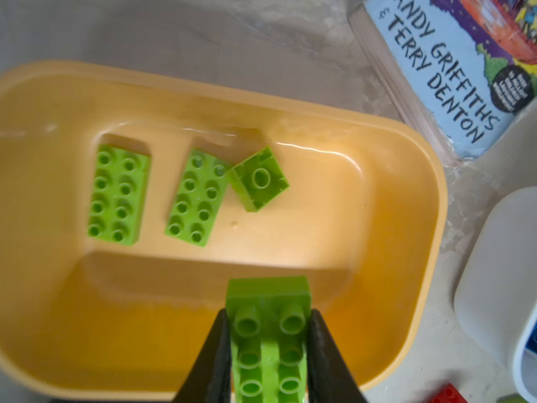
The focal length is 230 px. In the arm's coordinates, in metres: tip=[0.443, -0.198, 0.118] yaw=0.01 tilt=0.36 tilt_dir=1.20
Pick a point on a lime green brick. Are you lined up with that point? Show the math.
Lime green brick: at (267, 293)
Going straight down, the gripper lands at: (277, 323)
Offset right in the image ≈ -0.006 m
Offset up in the image ≈ 0.020 m
Image right, in the arm's axes = (cos(yaw), sin(yaw)) = (cos(0.01), sin(0.01)) = (1.000, 0.010)
Image up, in the arm's axes = (-sin(yaw), cos(yaw)) = (-0.010, 1.000)
Move = offset right · image right + offset up · image up = -0.006 · (1.000, 0.010) + 0.020 · (-0.010, 1.000) = (-0.006, 0.020) m
Target = tip + move = (0.443, -0.198) + (-0.006, 0.020) = (0.437, -0.178) m
Length of the move = √((-0.006)² + 0.020²) = 0.021 m
Lined up (within 0.02 m)? 0.021 ≥ 0.02, so no
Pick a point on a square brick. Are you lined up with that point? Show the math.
Square brick: at (259, 178)
Going straight down, the gripper lands at: (277, 323)
Offset right in the image ≈ -0.002 m
Offset up in the image ≈ 0.053 m
Image right, in the arm's axes = (cos(yaw), sin(yaw)) = (cos(0.01), sin(0.01)) = (1.000, 0.010)
Image up, in the arm's axes = (-sin(yaw), cos(yaw)) = (-0.010, 1.000)
Move = offset right · image right + offset up · image up = -0.002 · (1.000, 0.010) + 0.053 · (-0.010, 1.000) = (-0.003, 0.053) m
Target = tip + move = (0.443, -0.198) + (-0.003, 0.053) = (0.440, -0.145) m
Length of the move = √((-0.003)² + 0.053²) = 0.053 m
Lined up (within 0.02 m)? 0.053 ≥ 0.02, so no
